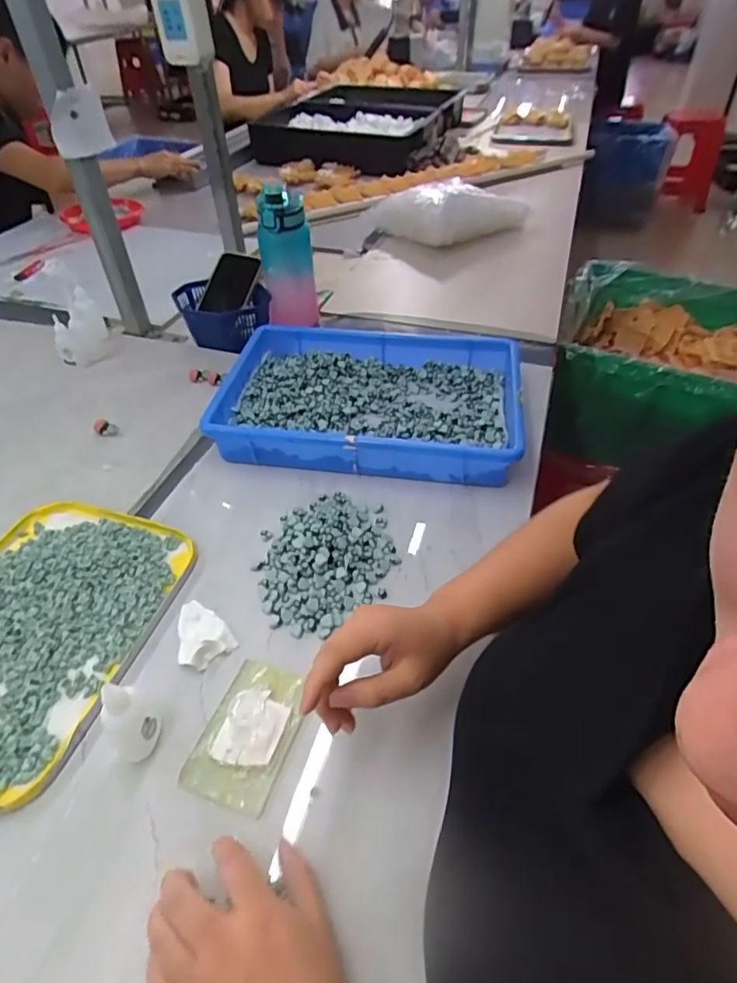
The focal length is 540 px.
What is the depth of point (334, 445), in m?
0.65
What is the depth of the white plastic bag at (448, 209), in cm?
115.0
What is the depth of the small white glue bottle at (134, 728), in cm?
39.8
